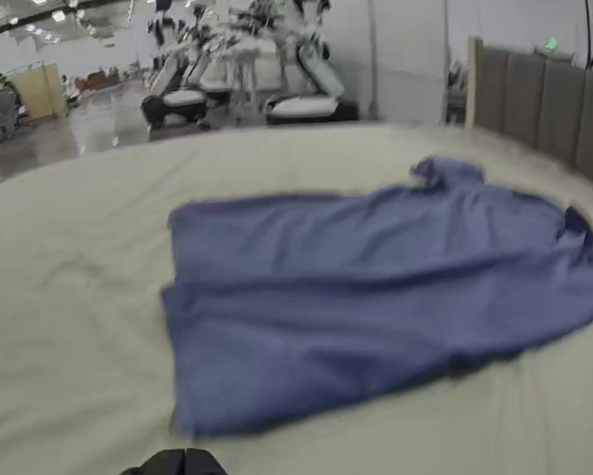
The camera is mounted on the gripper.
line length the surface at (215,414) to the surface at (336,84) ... 2911 millimetres
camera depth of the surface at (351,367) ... 243 millimetres
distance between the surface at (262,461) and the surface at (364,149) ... 767 millimetres
